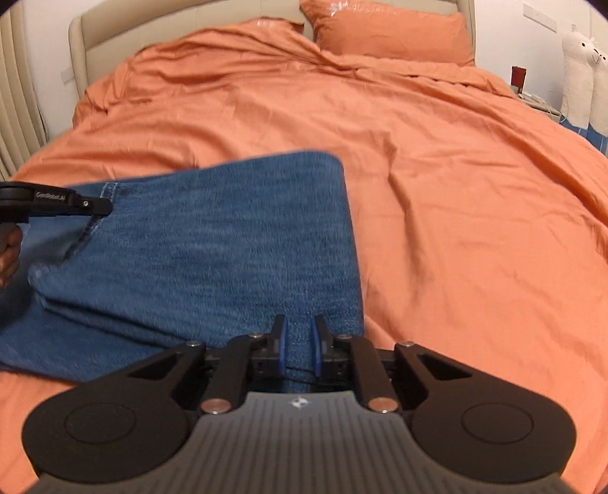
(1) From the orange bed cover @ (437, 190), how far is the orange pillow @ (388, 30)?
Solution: 35.6 inches
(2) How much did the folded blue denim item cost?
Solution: The photo doesn't show its price, so I can't tell.
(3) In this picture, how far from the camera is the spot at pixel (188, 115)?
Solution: 19.5 inches
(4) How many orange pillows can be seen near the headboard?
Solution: There is one orange pillow near the headboard.
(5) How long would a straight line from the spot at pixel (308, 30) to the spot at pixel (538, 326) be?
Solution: 48.2 inches
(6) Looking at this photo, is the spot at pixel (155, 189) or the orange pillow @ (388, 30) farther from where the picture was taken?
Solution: The orange pillow @ (388, 30)
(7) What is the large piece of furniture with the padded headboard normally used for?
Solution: It is normally used for sleeping or resting on.
